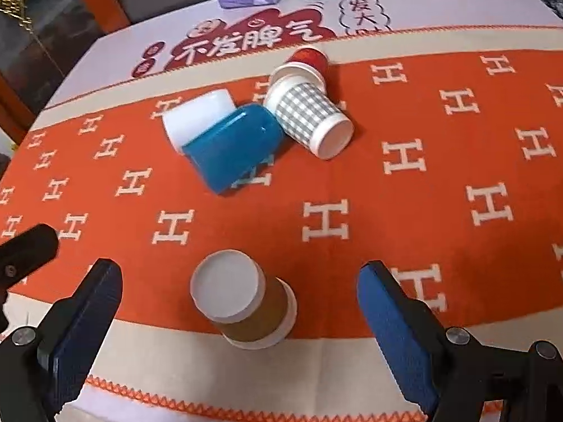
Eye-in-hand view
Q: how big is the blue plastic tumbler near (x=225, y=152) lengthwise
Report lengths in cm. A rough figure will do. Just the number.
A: 11
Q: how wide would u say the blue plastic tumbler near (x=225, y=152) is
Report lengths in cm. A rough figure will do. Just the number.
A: 7
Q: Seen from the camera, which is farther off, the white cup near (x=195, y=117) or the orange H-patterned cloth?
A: white cup
